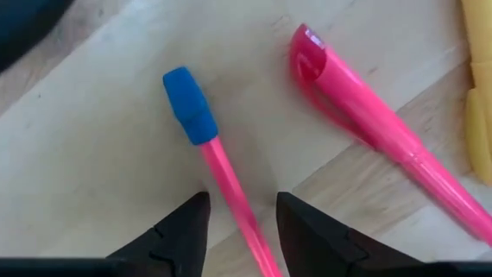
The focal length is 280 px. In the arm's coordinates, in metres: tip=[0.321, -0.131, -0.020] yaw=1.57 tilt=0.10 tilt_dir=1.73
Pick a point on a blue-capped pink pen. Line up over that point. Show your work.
Blue-capped pink pen: at (224, 176)
Spot straight below the gripper: (243, 206)
Error right in the image ~ -0.009 m
Error up in the image ~ 0.018 m
Image right, in the arm's axes = (cos(yaw), sin(yaw)) = (cos(1.57), sin(1.57)) = (0.001, 1.000)
Image up, in the arm's axes = (-sin(yaw), cos(yaw)) = (-1.000, 0.001)
Move = error right * image right + error up * image up = -0.009 * (0.001, 1.000) + 0.018 * (-1.000, 0.001) = (-0.018, -0.009) m
Goal = tip + move = (0.321, -0.131) + (-0.018, -0.009) = (0.303, -0.140) m
Length of the move = sqrt((-0.018)**2 + (-0.009)**2) = 0.02012 m
Lined up before the move (within 0.02 m)? 0.02012 >= 0.02, so no
